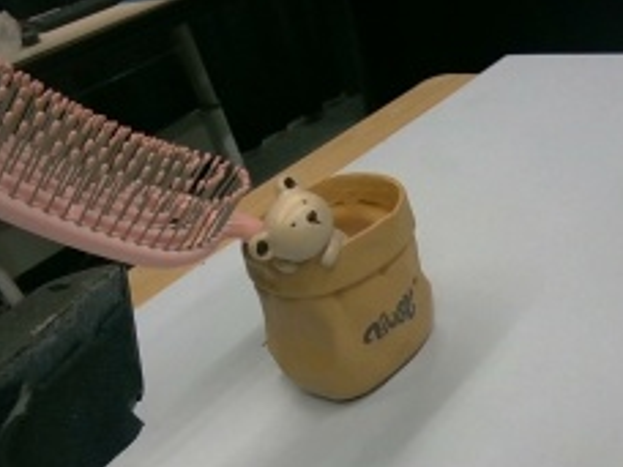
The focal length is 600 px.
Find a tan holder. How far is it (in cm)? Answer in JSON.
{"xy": [348, 309], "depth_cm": 25.0}
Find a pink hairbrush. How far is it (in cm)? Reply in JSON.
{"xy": [102, 189], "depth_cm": 19.0}
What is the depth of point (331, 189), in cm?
29.4
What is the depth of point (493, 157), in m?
0.441
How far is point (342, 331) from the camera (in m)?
0.253
